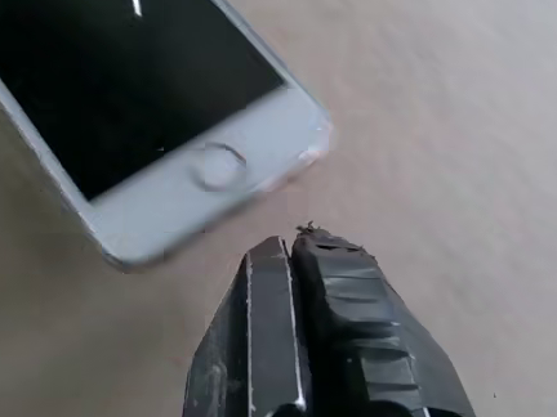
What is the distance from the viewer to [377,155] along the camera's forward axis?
0.432 ft

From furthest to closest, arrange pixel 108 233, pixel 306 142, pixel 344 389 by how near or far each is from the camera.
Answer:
1. pixel 306 142
2. pixel 108 233
3. pixel 344 389

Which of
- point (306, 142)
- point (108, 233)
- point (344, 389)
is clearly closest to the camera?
point (344, 389)

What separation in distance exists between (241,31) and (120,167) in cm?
5.0

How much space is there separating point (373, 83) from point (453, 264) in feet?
0.170

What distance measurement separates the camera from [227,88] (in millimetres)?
116

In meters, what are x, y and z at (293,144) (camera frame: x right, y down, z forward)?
(0.003, -0.014, 0.115)

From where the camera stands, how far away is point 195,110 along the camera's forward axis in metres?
0.110

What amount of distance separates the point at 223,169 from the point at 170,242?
0.020 metres

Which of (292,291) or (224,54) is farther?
(224,54)

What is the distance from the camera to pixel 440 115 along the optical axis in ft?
0.466

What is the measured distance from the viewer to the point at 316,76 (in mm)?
133

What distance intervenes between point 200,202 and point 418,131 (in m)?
0.067

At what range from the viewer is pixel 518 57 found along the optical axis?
0.157 m

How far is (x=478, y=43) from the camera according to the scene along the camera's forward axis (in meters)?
0.155

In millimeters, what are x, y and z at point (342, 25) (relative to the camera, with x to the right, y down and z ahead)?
(17, -51, 142)

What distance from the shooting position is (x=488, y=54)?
154 millimetres

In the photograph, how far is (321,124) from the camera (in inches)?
4.78

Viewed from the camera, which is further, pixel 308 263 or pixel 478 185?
pixel 478 185

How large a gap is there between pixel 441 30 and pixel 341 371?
0.122 meters

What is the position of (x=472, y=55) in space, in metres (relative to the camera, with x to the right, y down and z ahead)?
(0.056, -0.045, 0.152)

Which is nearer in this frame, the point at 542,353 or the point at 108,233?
the point at 108,233

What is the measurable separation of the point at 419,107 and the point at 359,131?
0.021m
